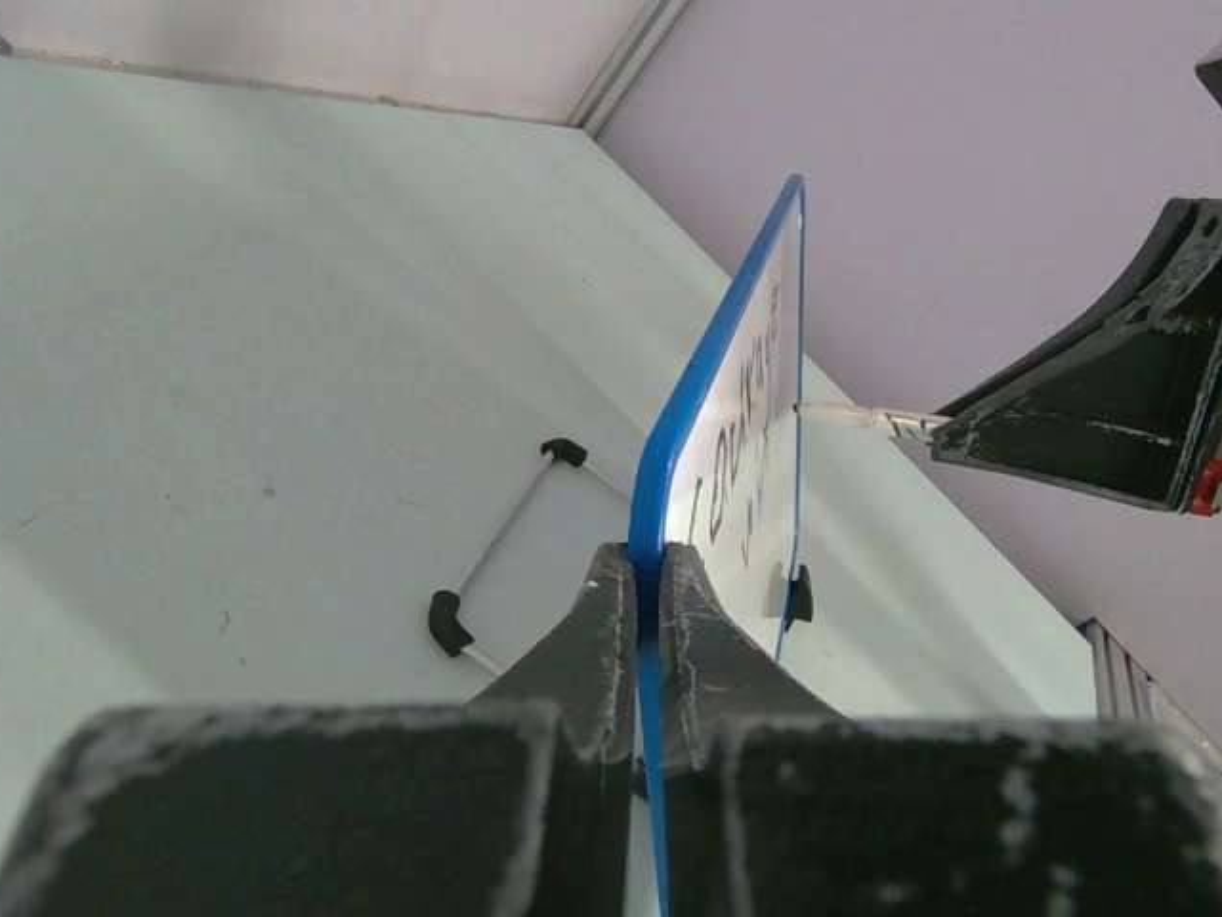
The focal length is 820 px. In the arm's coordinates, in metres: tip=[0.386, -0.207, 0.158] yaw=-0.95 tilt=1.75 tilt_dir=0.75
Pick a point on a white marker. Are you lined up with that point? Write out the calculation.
White marker: at (904, 425)
Going straight down, the gripper lands at: (319, 907)
Offset right in the picture ≈ 0.116 m
Offset up in the picture ≈ 0.147 m
Picture right, in the arm's axes = (cos(yaw), sin(yaw)) = (cos(-0.95), sin(-0.95)) = (0.582, -0.813)
Picture up, in the arm's axes = (-sin(yaw), cos(yaw)) = (0.813, 0.582)
Move = offset right * picture right + offset up * picture up = 0.116 * (0.582, -0.813) + 0.147 * (0.813, 0.582) = (0.187, -0.009) m
Target = tip + move = (0.386, -0.207) + (0.187, -0.009) = (0.573, -0.216) m
Distance to move = sqrt(0.187^2 + (-0.009)^2) = 0.187 m
Lined up (within 0.02 m)? 0.187 >= 0.02, so no
